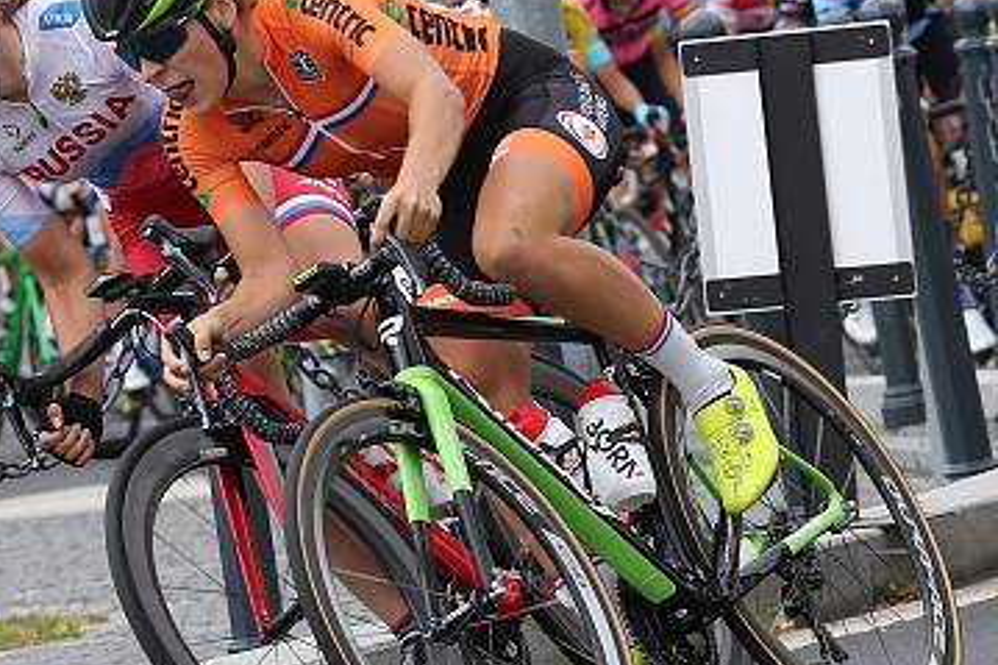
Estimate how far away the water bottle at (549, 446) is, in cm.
1580.8
